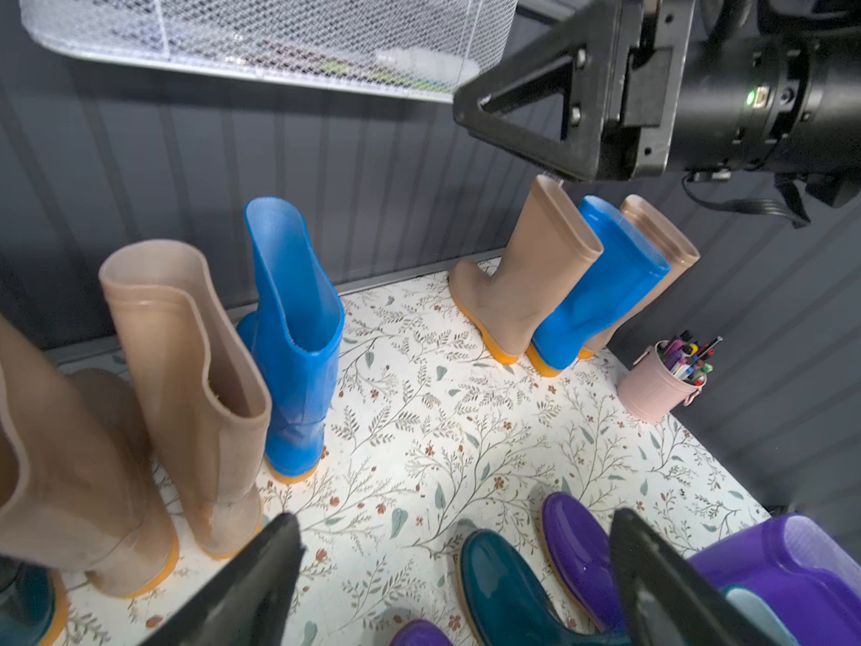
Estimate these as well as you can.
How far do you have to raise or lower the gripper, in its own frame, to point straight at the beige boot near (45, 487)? down 5.1cm
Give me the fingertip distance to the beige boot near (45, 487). 20.2cm
